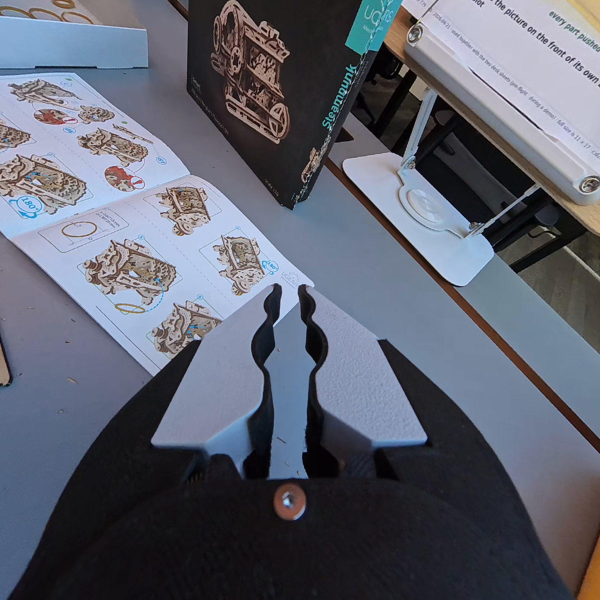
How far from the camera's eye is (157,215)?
21.1 cm

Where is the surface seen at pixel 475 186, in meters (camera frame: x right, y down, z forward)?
(0.682, -0.438, 1.106)

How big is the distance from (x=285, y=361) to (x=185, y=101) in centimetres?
31.3

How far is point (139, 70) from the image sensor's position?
1.015 ft

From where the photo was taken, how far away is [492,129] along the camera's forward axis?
0.247 m

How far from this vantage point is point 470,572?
41mm

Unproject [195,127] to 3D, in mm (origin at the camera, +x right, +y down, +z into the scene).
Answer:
(-111, -181, 296)

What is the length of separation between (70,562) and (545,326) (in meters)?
0.488

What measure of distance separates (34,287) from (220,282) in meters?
0.107

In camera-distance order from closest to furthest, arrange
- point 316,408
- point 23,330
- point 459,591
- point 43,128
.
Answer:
point 459,591, point 316,408, point 23,330, point 43,128

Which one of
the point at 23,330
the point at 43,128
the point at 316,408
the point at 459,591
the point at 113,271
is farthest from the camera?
the point at 43,128

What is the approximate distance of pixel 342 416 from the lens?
69 mm

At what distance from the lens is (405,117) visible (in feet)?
10.085

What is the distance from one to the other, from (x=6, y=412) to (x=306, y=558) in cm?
16.2

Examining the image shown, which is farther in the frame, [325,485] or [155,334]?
[155,334]

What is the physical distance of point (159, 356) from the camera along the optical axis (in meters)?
0.163

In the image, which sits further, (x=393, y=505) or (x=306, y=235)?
(x=306, y=235)

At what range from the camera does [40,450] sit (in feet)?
0.399

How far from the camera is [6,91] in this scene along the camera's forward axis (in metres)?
0.218

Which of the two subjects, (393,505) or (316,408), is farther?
(316,408)

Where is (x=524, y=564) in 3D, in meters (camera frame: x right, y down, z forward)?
(0.037, 0.044, 0.045)

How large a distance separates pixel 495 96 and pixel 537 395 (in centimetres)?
28.5
